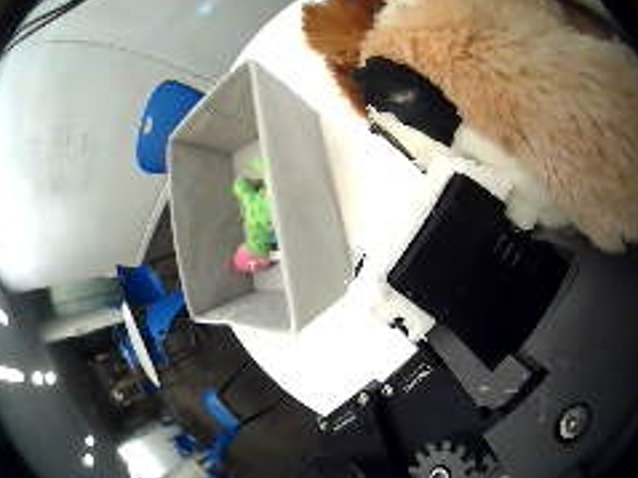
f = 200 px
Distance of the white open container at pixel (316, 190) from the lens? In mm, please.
261 mm
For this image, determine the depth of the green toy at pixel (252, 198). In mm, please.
317 mm
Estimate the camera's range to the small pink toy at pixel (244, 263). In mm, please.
355 mm
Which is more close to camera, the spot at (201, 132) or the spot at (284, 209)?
The spot at (284, 209)
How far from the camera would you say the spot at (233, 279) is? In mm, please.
381 mm
